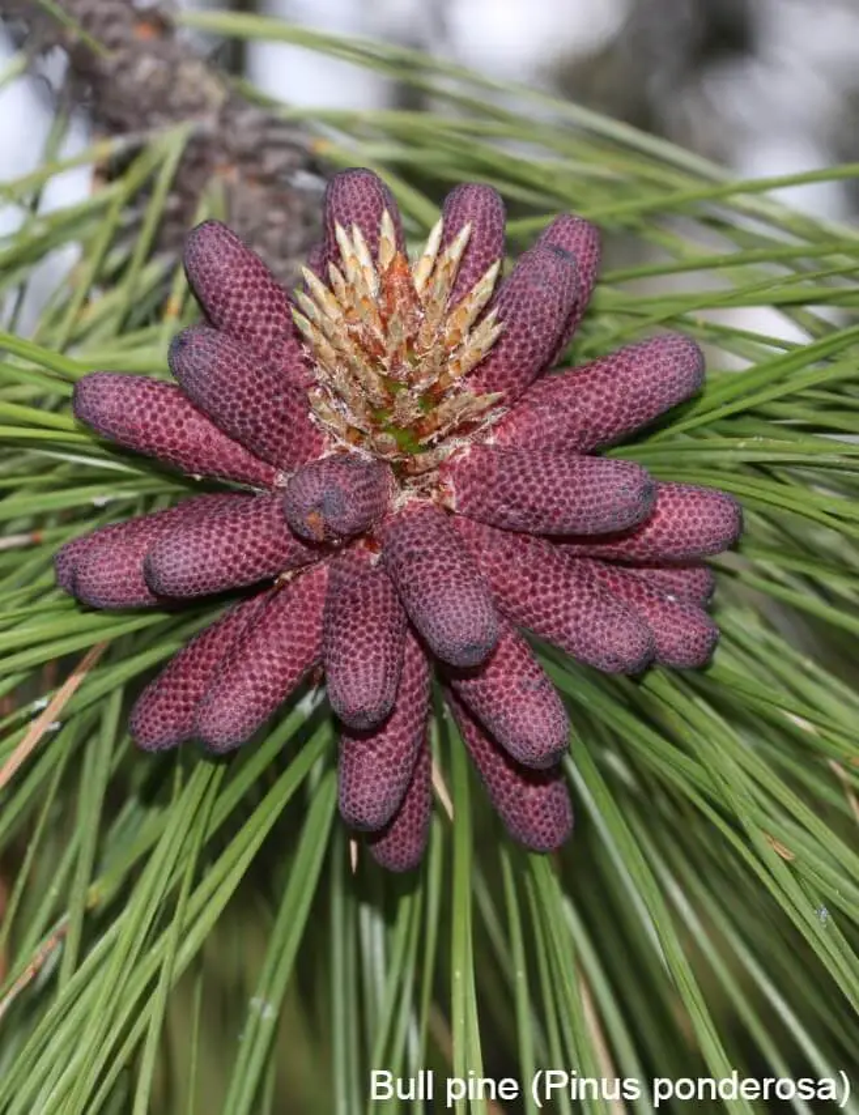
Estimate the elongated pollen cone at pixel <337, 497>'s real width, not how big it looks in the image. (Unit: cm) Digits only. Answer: 1.0
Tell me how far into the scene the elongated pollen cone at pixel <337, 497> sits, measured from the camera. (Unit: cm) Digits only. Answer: 21.9
